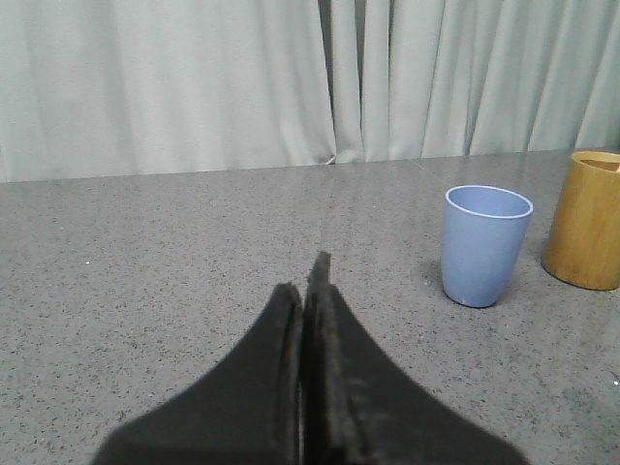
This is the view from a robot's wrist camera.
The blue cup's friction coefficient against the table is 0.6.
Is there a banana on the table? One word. No
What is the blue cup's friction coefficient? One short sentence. The blue cup's friction coefficient against the table is 0.6.
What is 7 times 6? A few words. It is 42
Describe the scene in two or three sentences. A light blue cup and a mustard-yellow cup stand on the right side of a speckled grey surface. A pale curtain hangs behind it, and a dark, blurry gripper reaches in from the bottom.
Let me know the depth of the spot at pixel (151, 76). 73.7 cm
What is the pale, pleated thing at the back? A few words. A hanging curtain
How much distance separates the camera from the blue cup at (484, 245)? 43.2 cm
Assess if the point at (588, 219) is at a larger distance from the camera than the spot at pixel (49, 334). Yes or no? yes
